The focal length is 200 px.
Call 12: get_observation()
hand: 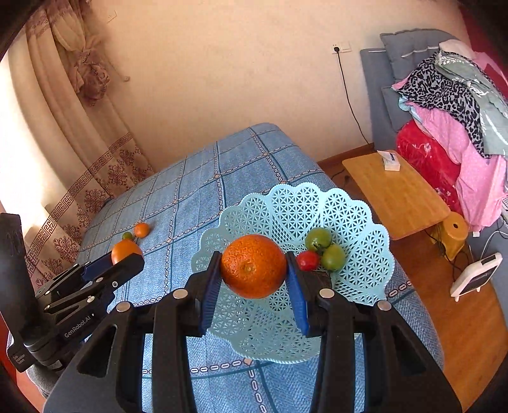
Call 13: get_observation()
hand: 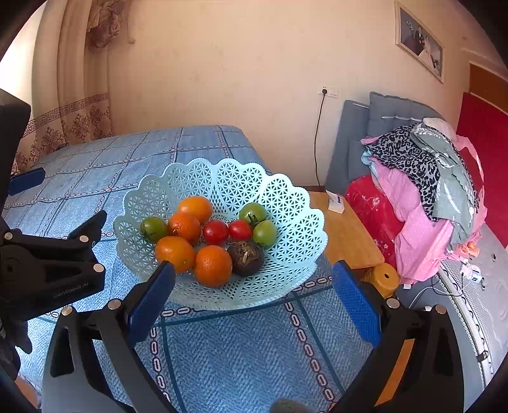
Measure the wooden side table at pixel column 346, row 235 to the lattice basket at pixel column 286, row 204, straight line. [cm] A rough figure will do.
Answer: 80
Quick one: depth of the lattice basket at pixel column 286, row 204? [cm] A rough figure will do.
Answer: 25
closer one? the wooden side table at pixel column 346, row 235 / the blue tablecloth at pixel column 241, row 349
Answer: blue tablecloth
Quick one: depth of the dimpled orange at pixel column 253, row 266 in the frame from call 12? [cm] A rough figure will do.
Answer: 10
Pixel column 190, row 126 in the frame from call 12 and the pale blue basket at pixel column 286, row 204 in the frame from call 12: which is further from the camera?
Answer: pixel column 190, row 126 in the frame from call 12
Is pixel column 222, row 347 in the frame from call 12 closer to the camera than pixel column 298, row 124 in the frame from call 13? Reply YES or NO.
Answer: YES
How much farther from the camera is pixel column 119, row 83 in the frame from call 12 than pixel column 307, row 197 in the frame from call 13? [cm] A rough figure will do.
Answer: 62
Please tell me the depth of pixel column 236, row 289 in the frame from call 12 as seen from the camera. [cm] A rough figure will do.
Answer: 10
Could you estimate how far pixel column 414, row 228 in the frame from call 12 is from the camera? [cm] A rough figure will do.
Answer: 59
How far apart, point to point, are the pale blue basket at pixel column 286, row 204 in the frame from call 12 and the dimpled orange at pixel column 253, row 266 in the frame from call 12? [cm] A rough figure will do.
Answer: 18
